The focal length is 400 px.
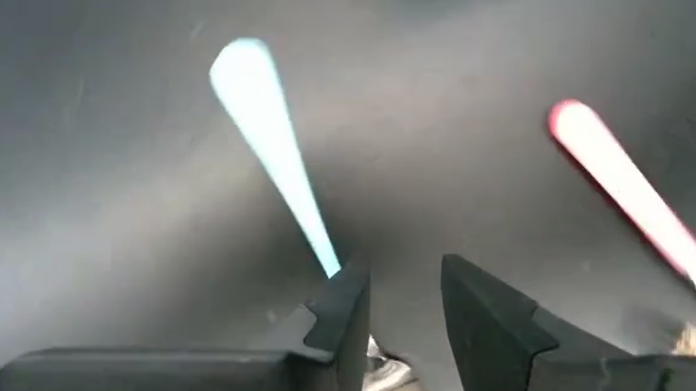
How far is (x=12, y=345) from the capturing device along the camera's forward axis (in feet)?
0.498

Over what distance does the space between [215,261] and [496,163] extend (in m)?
0.127

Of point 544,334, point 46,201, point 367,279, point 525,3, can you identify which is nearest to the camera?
point 544,334

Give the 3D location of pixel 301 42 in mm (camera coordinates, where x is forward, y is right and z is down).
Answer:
(162, -19, -62)

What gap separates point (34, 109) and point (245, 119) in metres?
0.075

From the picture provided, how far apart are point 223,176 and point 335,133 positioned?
0.158 ft

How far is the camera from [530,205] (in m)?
0.177

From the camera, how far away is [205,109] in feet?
0.518

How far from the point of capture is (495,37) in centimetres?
17.3

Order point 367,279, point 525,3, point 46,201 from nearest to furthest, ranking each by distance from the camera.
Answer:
1. point 367,279
2. point 46,201
3. point 525,3

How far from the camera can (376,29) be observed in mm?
166

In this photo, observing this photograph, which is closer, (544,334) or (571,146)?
(544,334)

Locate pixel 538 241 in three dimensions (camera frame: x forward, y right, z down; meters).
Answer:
(0.178, 0.088, 0.022)

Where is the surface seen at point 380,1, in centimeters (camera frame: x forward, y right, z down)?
(16.6, 1.4, -8.1)

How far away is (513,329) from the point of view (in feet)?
0.209

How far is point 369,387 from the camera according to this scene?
6.69 inches

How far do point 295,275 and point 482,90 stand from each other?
0.374ft

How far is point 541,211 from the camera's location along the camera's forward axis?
0.178 meters

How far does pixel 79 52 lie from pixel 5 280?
89 mm

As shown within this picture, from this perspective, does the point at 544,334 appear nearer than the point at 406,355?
Yes

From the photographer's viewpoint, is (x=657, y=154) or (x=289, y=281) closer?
(x=289, y=281)

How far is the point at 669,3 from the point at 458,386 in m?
0.210

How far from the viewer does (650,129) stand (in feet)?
0.603
